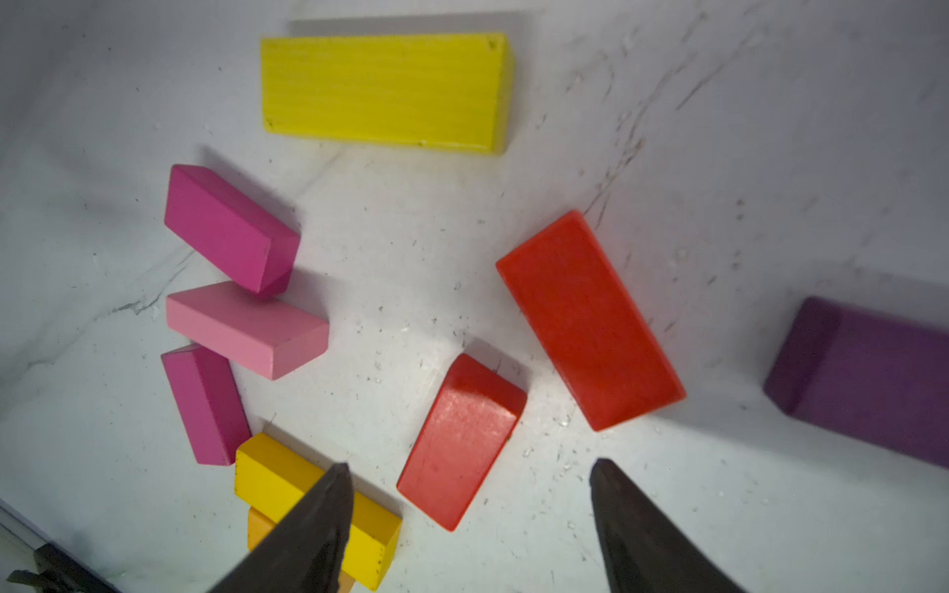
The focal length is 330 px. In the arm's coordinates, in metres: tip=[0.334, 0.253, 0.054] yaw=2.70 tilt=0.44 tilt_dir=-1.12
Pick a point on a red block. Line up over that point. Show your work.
Red block: pixel (462, 441)
Where the gripper would land: (493, 434)
Error right in the picture ≈ -0.011 m
Error up in the picture ≈ -0.005 m
Picture right, in the arm's axes = (cos(yaw), sin(yaw)) = (cos(2.70), sin(2.70)) = (-0.904, 0.427)
Picture up, in the arm's axes = (-sin(yaw), cos(yaw)) = (-0.427, -0.904)
Move = error right · picture right + error up · picture up = -0.011 · (-0.904, 0.427) + (-0.005) · (-0.427, -0.904) = (0.012, 0.000) m
New position = tip + move = (0.334, 0.253) + (0.012, 0.000) = (0.346, 0.253) m
Length of the move = √(0.012² + 0.000²) = 0.012 m
Lined up before moving (within 0.02 m)? 0.012 < 0.02, so yes
